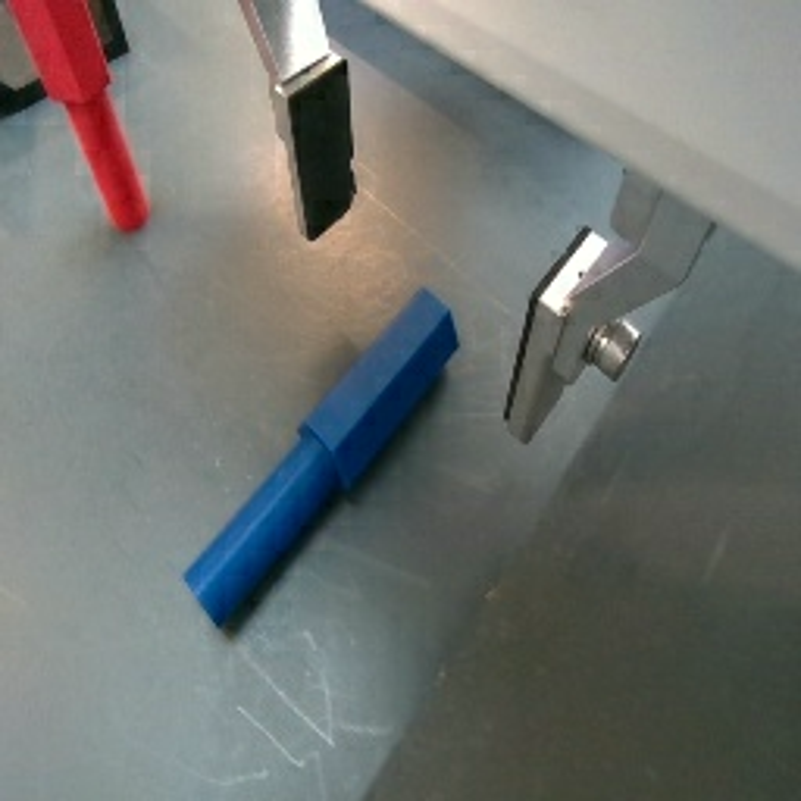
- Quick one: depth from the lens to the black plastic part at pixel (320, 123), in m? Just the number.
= 0.151
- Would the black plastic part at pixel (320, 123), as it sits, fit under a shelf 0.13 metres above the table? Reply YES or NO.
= YES
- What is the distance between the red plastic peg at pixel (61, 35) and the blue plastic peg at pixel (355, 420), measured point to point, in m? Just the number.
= 0.128
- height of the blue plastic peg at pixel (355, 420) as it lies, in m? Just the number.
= 0.020
